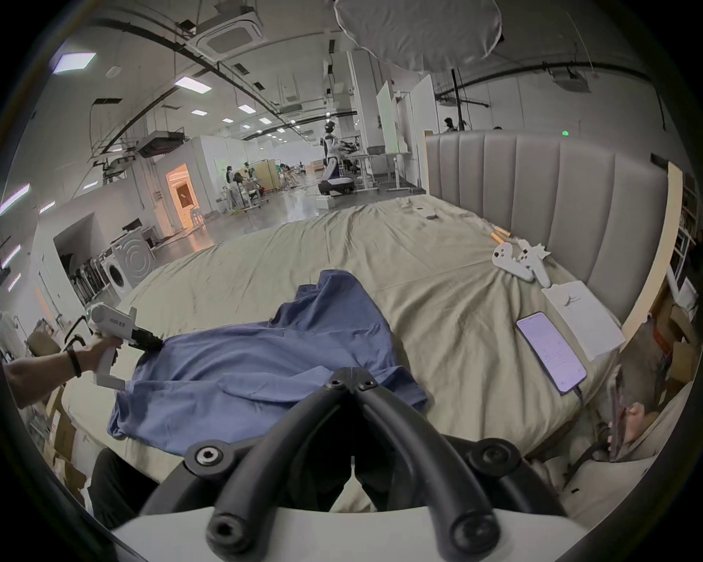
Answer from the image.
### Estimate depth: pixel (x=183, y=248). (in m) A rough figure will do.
Roughly 3.54 metres.

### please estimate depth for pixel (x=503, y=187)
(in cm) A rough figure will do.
Close to 52 centimetres.

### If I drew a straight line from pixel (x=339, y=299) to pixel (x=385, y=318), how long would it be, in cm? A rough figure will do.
Around 11 centimetres, point to point.

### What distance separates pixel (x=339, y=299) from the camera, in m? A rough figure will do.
0.43 metres or so.

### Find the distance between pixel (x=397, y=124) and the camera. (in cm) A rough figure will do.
Depth: 307 centimetres.

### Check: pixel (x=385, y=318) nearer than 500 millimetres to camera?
yep

